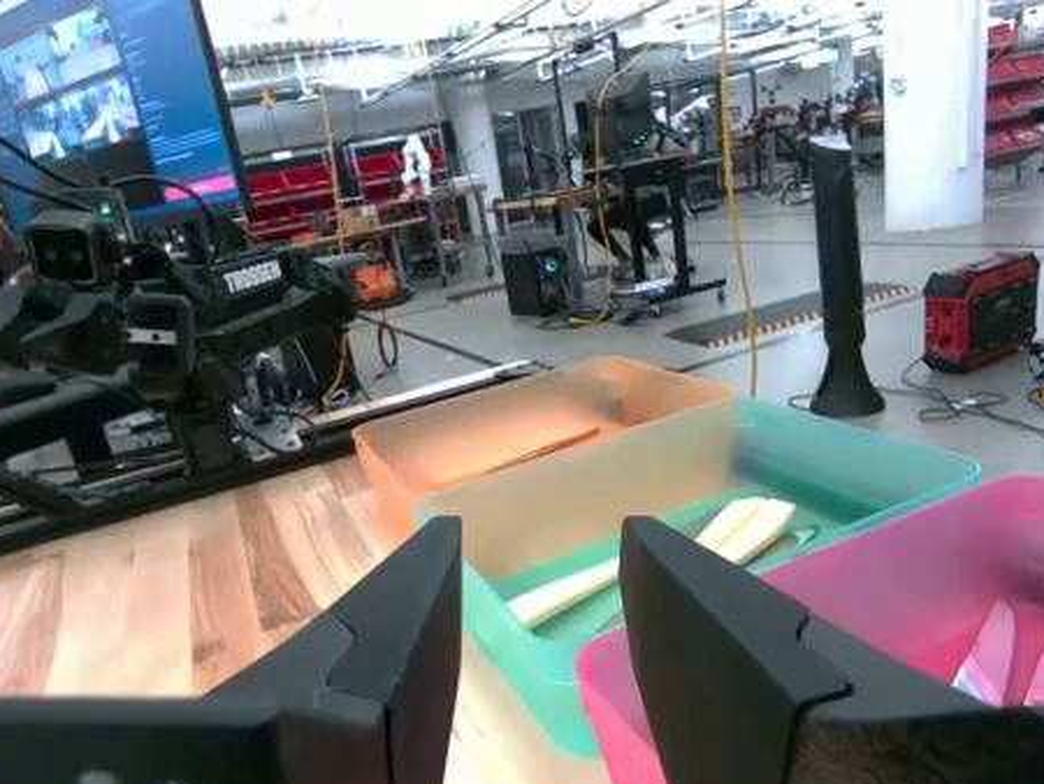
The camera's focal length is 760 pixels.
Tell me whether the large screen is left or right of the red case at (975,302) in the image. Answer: left
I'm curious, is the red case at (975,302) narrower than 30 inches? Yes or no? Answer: yes
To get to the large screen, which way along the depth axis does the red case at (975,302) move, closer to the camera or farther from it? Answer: closer
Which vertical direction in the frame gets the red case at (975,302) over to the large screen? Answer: up
